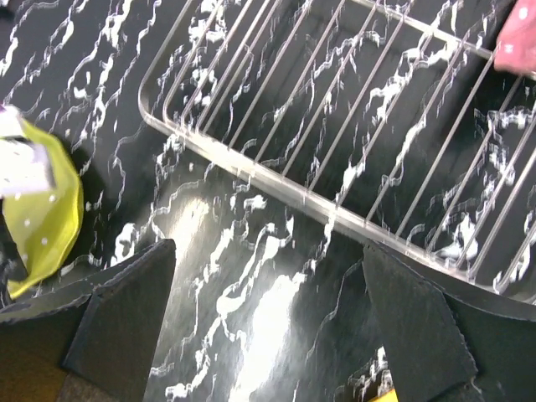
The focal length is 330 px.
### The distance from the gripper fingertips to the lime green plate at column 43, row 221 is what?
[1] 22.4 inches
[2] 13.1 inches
2

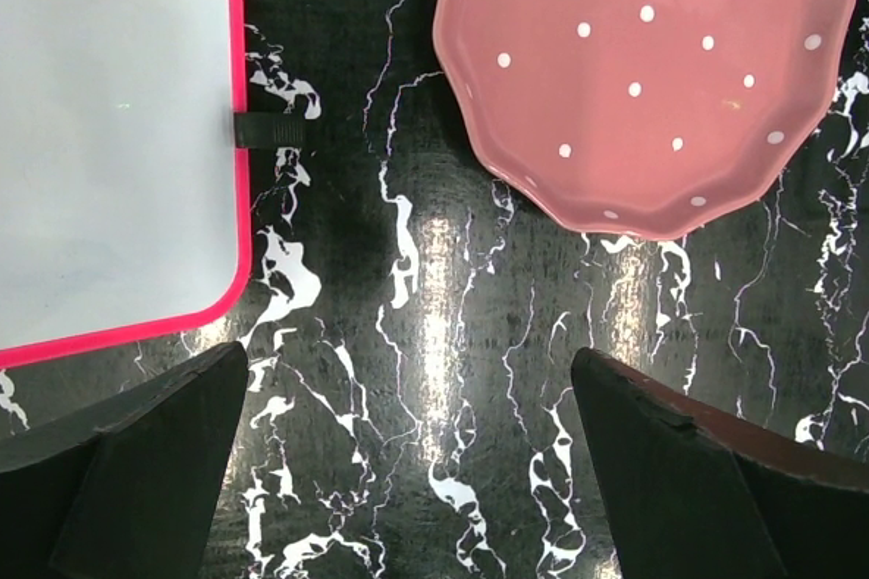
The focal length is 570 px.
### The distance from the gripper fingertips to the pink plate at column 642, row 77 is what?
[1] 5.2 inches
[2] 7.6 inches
2

